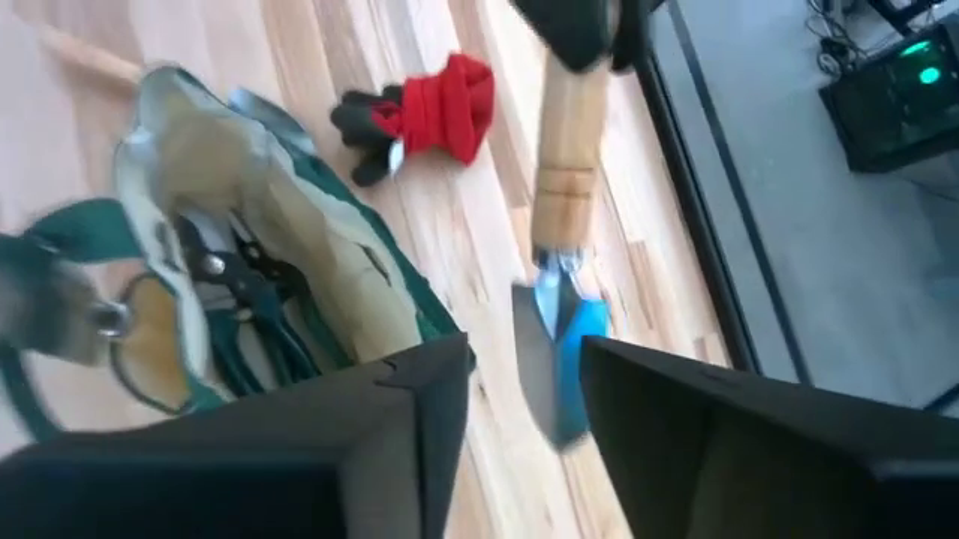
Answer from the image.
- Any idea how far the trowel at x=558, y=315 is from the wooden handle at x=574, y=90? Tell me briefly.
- Just about 64mm.
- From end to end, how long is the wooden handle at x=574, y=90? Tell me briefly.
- It's 48mm long.
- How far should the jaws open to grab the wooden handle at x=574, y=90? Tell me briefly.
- It's about 17mm across.
